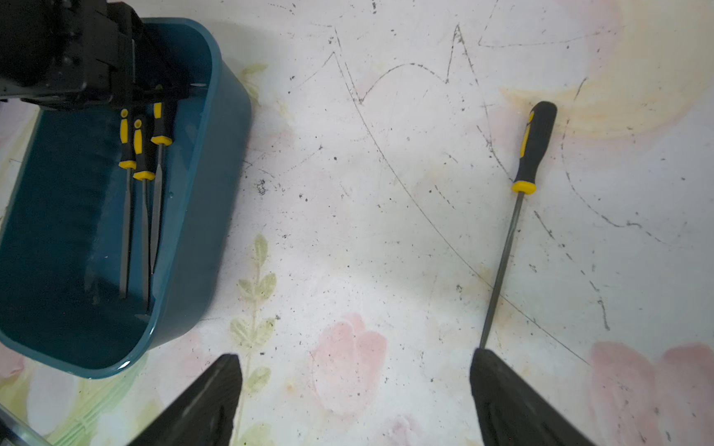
Please report the distance between the lens and pixel <109, 84>. In centimetres, please. Reply in plain English.
=> Around 17.5 centimetres.
What is the distance between pixel <109, 84> and pixel <243, 423>, measured point to point? In centimetres, please. Reply in plain English.
=> I'd say 24.7 centimetres.
Not the pixel distance, the real one: how far is pixel <367, 151> from pixel <345, 244>? In centimetres, please. Reply in plain English.
=> Straight line: 7.4 centimetres.
which is nearer, pixel <496, 72> or pixel <658, 260>
Reply in plain English.
=> That would be pixel <658, 260>.
How far from pixel <496, 72> is pixel <658, 260>? In centimetres, please. Reply in plain English.
=> Roughly 16.3 centimetres.
Check: pixel <367, 151> nearer than 50 centimetres to camera? Reply YES or NO.
=> YES.
